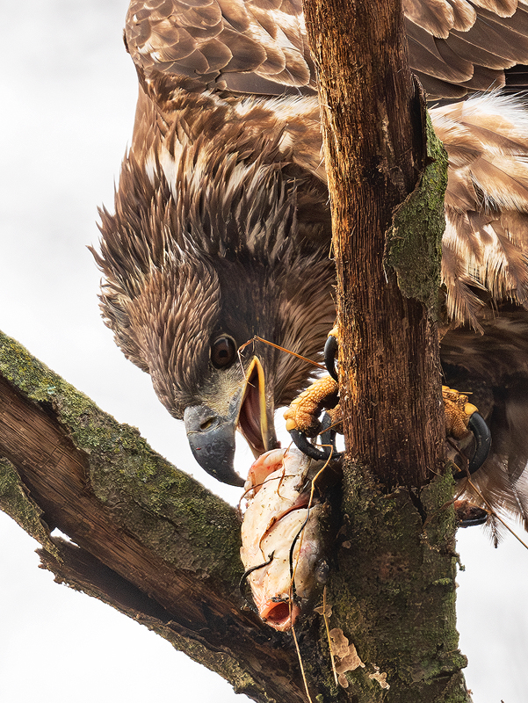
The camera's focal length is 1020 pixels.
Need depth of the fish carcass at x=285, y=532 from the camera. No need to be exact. Around 68 centimeters
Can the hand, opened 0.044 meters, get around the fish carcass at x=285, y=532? Nope
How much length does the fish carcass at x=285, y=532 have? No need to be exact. Around 12 centimeters
